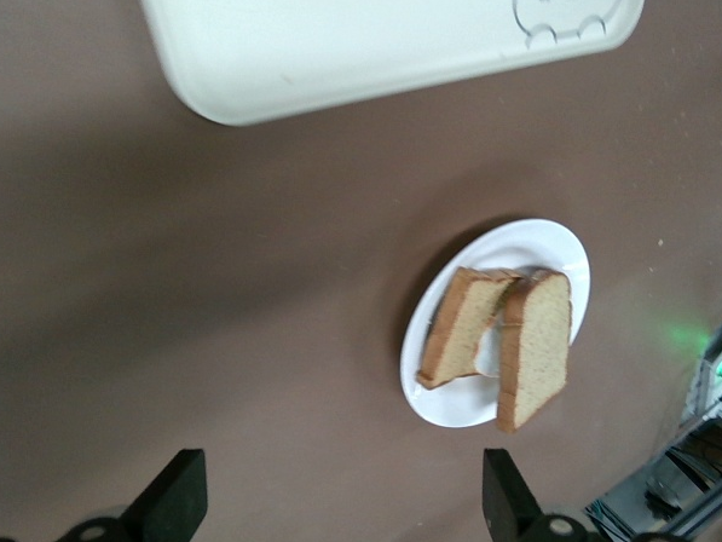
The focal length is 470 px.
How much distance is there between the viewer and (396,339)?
0.423m

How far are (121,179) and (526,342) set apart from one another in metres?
0.333

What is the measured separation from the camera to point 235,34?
10.82 inches

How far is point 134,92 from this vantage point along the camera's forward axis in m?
0.265

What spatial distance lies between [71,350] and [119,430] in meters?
0.074

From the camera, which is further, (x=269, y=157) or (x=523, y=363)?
(x=523, y=363)

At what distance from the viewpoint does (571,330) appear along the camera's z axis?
0.495 meters

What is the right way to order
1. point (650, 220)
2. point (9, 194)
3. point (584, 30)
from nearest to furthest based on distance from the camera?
point (9, 194)
point (584, 30)
point (650, 220)

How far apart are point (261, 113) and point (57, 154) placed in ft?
0.378

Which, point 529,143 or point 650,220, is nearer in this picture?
point 529,143

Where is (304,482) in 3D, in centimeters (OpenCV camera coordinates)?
(-5.4, 20.1, 44.1)

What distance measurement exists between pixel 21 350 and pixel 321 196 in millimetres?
212

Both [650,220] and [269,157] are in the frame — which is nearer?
[269,157]

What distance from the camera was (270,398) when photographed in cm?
38.7

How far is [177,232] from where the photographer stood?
11.98 inches

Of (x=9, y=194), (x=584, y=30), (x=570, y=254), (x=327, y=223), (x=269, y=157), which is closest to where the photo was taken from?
(x=9, y=194)

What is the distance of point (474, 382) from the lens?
1.549ft

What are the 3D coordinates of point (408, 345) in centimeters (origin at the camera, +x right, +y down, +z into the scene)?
(4.1, 6.4, 40.1)

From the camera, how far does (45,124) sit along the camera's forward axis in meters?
0.254

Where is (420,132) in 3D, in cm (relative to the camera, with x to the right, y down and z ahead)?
(4.5, -10.4, 35.3)

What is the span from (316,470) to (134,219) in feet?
0.932

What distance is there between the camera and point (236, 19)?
0.893 ft

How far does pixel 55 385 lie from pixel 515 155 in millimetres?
387
